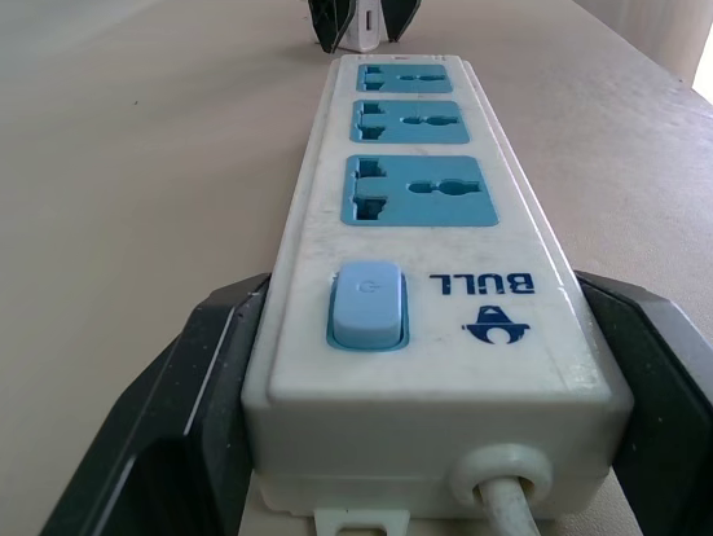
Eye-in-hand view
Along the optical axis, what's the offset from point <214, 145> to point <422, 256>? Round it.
-12 centimeters
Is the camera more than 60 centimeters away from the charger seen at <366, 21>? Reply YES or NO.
NO
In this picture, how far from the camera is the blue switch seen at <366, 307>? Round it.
8 centimeters
